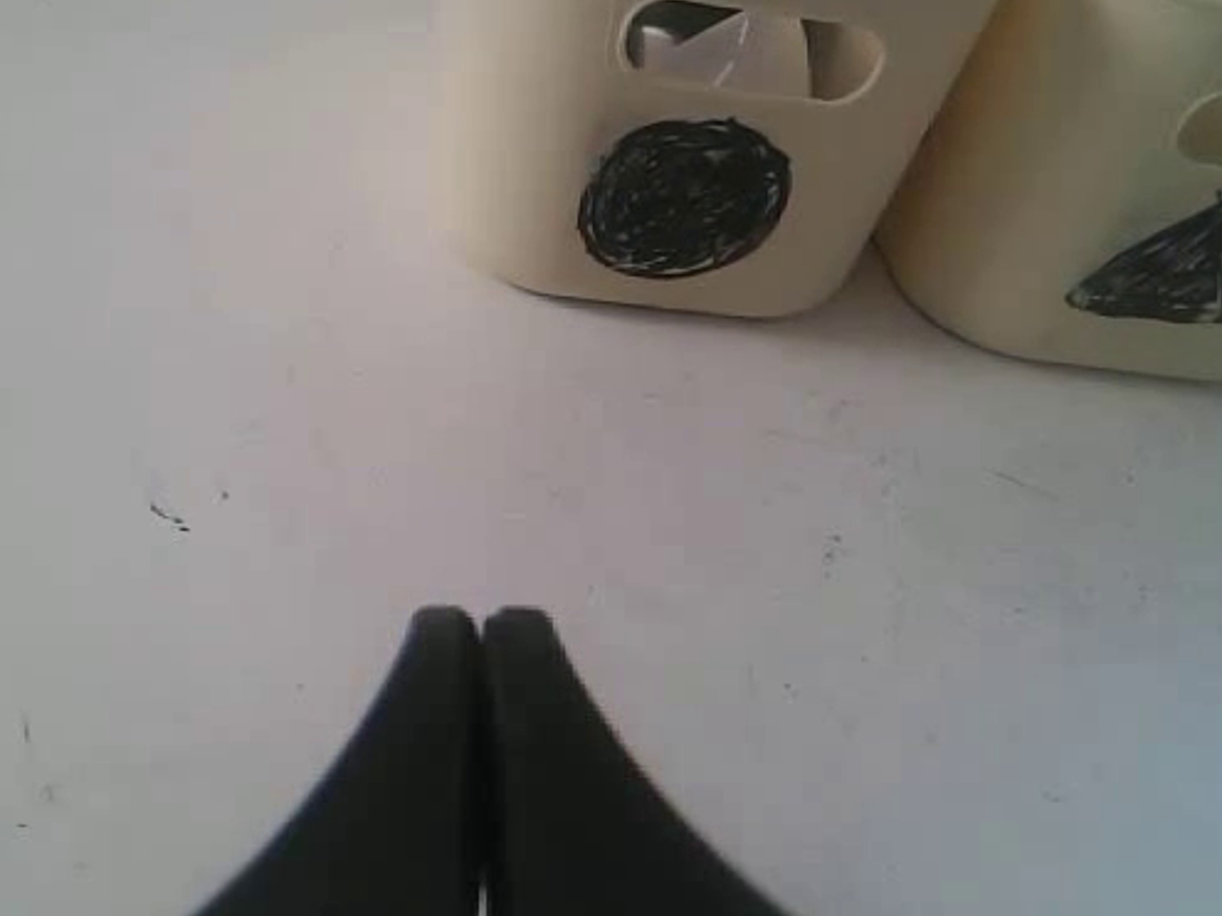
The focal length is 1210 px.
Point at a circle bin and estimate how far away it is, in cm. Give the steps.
Location: (606, 179)
Opposite edges: (443, 75), (954, 75)
Span in the image = 954 - 443 = 511 px
True span ~ 15.8 cm
Depth = focal length * true span / span in the image = 1210 * 15.8 / 511 = 37.4 cm
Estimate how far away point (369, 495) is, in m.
0.331
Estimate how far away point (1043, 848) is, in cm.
27.9
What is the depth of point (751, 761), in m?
0.282
